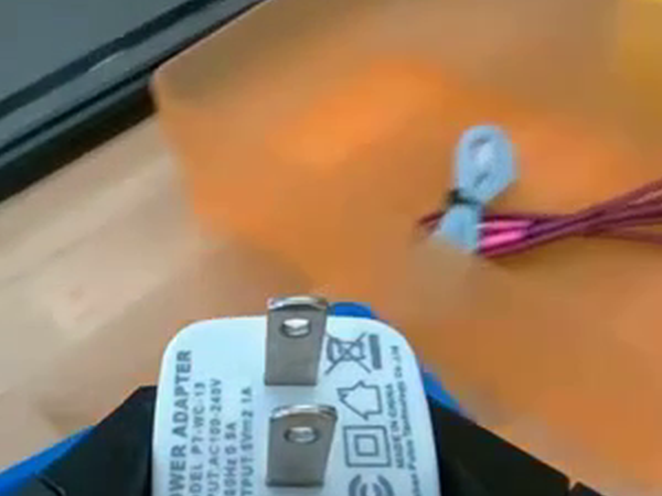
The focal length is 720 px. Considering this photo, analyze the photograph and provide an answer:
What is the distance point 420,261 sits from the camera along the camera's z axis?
254 mm

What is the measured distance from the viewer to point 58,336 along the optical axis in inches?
10.70

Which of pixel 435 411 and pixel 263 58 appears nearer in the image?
pixel 435 411

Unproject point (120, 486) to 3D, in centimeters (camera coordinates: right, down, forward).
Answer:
(-2.1, 2.4, 6.9)

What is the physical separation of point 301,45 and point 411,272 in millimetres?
170

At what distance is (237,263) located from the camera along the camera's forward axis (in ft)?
1.021

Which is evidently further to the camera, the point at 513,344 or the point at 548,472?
the point at 513,344

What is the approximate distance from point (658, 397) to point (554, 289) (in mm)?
89

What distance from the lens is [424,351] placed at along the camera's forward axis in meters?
0.288

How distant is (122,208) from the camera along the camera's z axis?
329 mm

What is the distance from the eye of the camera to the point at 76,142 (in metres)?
0.352

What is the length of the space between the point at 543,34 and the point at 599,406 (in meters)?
0.206

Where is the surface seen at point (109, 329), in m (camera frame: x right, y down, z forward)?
(-0.089, 0.033, 0.277)

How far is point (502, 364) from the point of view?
264 mm

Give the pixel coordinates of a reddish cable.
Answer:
(636, 206)

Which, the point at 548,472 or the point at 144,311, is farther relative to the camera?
the point at 144,311

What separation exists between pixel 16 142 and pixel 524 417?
0.258 m

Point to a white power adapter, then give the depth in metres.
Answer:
[296,446], 0.073 metres

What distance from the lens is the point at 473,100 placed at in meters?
0.405
